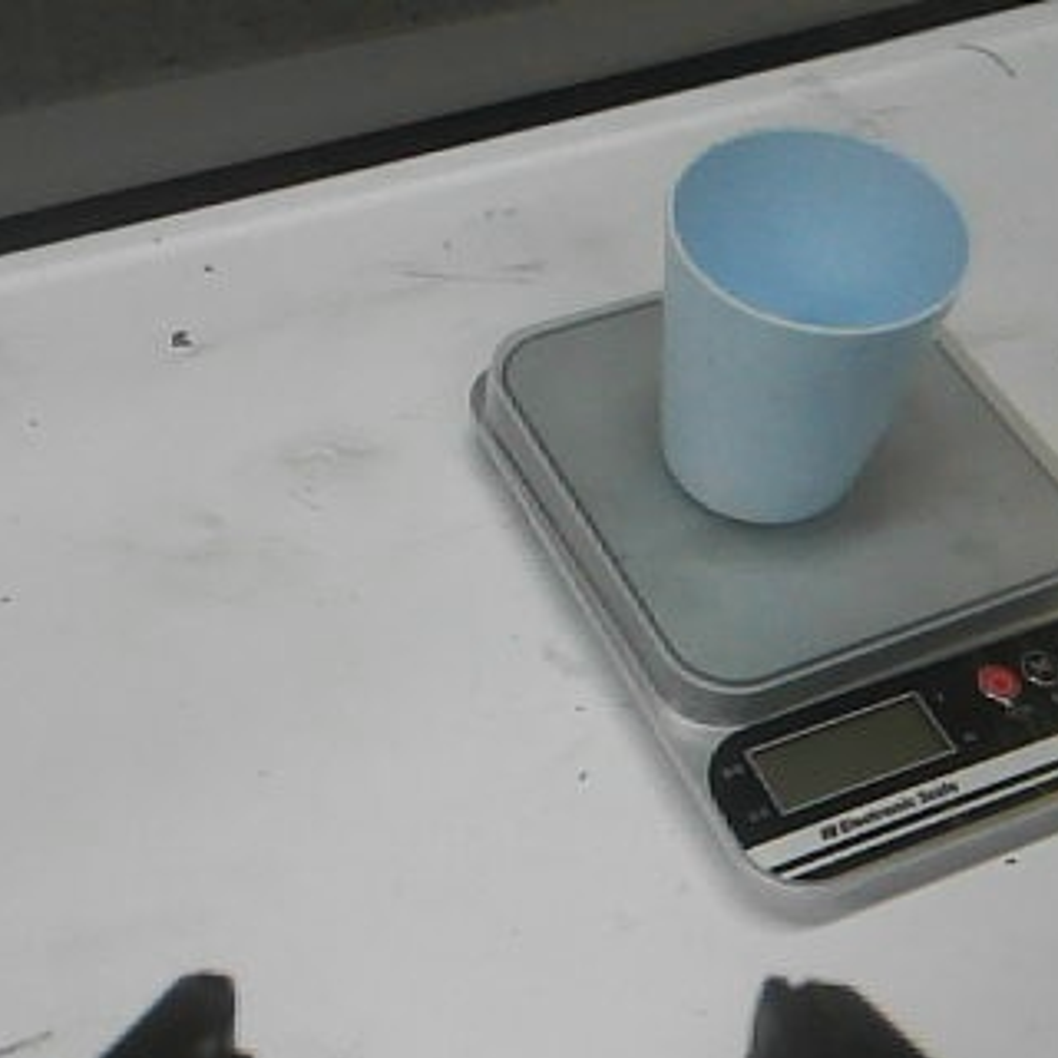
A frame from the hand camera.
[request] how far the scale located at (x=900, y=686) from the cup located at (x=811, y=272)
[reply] Approximately 4.5 inches
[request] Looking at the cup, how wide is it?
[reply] Approximately 2.5 inches
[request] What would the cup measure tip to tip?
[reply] Approximately 3.9 inches
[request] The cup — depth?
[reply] Approximately 17.2 inches
